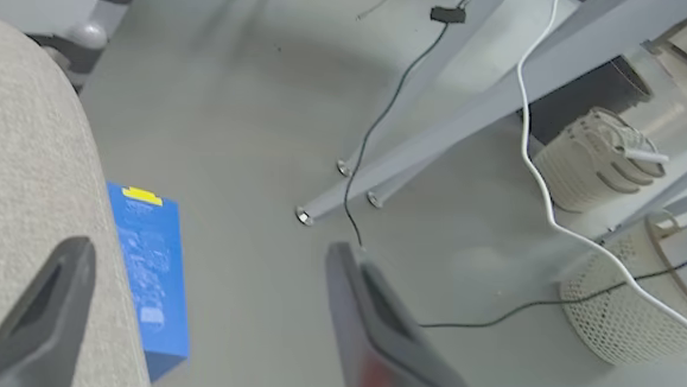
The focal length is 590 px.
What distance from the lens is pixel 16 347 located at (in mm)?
72

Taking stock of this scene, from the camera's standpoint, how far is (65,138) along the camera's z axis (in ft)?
1.084

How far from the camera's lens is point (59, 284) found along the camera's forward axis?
84mm

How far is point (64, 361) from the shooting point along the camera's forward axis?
78 millimetres

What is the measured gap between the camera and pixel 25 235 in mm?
264

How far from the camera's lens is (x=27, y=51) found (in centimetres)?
34.9

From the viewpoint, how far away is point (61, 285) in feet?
0.275

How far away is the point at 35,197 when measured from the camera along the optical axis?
0.923 ft

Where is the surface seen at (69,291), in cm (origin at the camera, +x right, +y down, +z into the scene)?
(-4.2, 1.5, 8.3)

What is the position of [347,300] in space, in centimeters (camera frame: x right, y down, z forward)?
(0.0, 1.7, 9.7)

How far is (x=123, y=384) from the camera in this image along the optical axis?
0.866ft
